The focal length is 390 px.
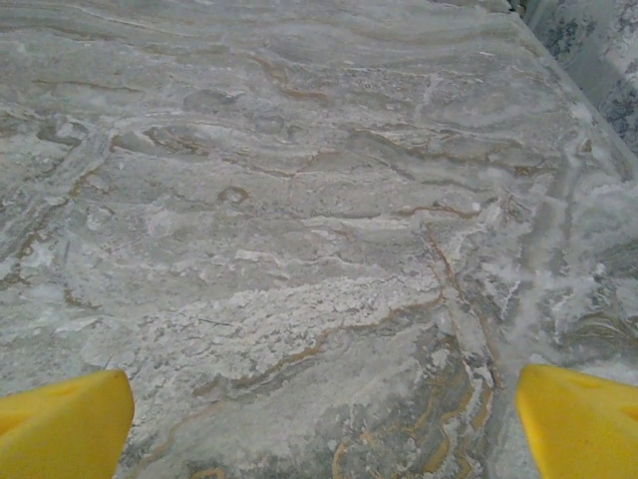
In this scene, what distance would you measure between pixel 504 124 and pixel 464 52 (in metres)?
0.082

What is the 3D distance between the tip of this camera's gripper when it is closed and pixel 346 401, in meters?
0.054

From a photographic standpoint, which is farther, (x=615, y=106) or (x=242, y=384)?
(x=615, y=106)

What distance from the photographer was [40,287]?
0.518ft

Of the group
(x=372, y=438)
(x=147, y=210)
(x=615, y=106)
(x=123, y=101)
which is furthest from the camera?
(x=615, y=106)

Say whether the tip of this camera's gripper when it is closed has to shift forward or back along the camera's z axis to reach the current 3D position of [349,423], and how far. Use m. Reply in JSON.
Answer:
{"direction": "forward", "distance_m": 0.044}

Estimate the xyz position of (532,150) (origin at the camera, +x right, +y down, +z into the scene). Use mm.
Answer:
(127, -54, 230)

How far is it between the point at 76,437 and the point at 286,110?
199 millimetres

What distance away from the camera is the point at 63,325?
14.9cm

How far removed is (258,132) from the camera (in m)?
0.221

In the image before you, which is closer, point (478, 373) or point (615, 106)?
point (478, 373)

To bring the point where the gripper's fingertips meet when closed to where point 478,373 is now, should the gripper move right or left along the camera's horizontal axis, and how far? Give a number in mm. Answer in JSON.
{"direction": "right", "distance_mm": 60}

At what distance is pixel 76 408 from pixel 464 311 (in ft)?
0.465

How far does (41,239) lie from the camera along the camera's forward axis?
0.559 feet

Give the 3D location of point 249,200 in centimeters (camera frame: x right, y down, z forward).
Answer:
(-3.5, -2.0, 19.2)

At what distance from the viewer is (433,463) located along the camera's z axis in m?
0.132

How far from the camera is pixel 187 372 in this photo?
143 millimetres

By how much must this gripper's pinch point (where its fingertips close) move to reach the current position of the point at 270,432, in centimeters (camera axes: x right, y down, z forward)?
(-1.8, 3.1, 4.1)

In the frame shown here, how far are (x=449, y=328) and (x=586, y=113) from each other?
19.6cm

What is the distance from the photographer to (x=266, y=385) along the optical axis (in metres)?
0.143

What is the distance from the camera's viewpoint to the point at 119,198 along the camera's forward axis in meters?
0.187

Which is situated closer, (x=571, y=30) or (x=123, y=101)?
(x=123, y=101)

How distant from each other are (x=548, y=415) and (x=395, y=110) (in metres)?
0.198

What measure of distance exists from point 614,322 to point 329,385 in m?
0.129

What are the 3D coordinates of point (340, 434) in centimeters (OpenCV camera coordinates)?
(0.7, 6.8, 13.5)

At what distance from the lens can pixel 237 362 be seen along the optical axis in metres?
0.147

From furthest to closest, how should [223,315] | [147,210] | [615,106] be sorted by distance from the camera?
[615,106]
[147,210]
[223,315]
